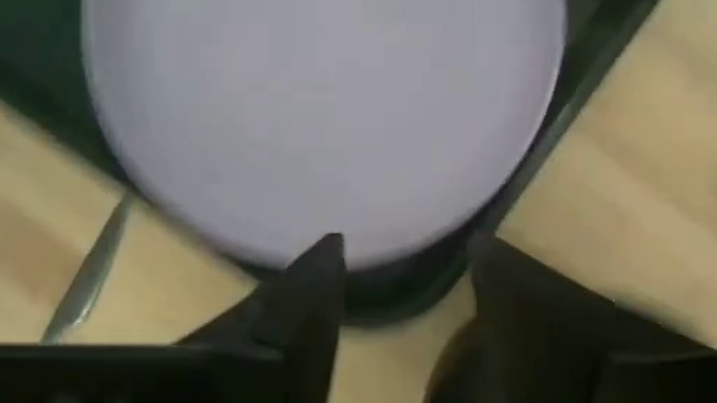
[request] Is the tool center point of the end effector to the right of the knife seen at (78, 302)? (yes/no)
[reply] Yes
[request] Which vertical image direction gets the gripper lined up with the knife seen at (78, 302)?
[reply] Down
